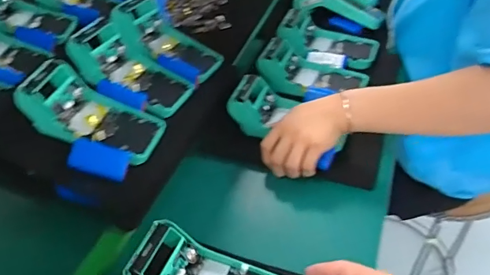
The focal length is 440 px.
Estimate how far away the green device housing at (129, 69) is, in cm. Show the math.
Opposite edges: (75, 33), (176, 111)
Real size ≈ 18.4 cm
Size in pixels = √((176 - 75)² + (111 - 33)²) = 128 px
Distance from the camera = focal length · real size / size in pixels = 440 · 18.4 / 128 = 63.2 cm
